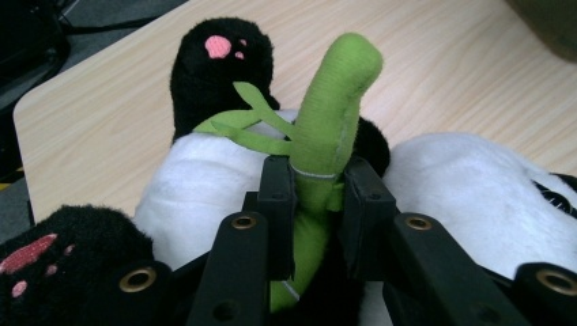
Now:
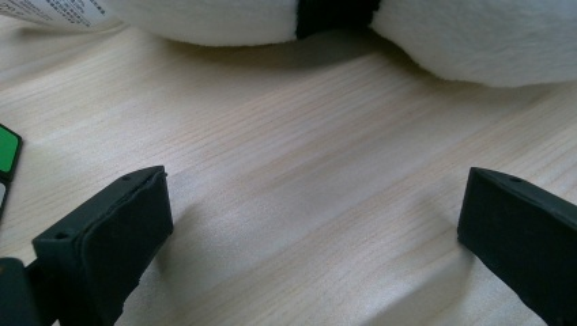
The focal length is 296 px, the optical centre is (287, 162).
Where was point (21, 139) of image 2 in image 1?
out of view
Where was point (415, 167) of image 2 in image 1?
out of view
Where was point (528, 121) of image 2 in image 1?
out of view
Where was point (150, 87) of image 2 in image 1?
out of view
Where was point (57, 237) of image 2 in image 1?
on the gripper
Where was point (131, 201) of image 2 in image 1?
on the gripper
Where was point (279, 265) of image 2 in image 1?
out of view
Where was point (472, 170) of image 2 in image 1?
on the gripper
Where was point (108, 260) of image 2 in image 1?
on the gripper
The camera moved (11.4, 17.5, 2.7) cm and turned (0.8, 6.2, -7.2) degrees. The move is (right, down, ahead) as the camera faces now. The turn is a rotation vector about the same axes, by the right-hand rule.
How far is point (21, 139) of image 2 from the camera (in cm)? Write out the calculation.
Same point in image 1: out of view, so can't triangulate
Depth: about 11.2 cm
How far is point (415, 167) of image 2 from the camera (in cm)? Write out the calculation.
Same point in image 1: out of view, so can't triangulate
Depth: about 10.8 cm
